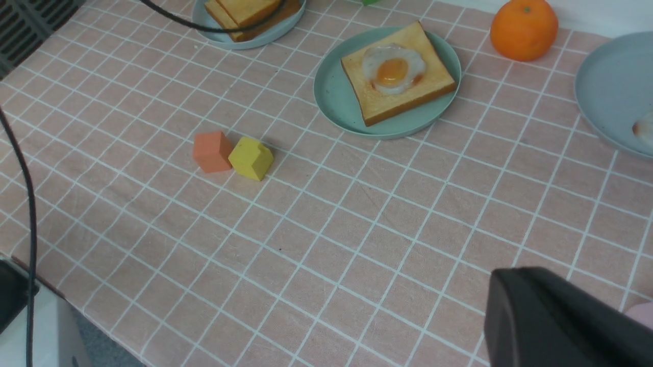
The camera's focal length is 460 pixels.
The fried egg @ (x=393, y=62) or the yellow block @ (x=250, y=157), which one is longer in real life? Answer in JSON. Answer: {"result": "fried egg"}
The yellow block @ (x=250, y=157) is where the fried egg has to end up. Which way does it move, left or right? Answer in JSON. Answer: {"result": "left"}
Please say which way the orange block @ (x=211, y=147) must be moved horizontally for it to be centred in this photo. Answer in JSON. Answer: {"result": "right"}
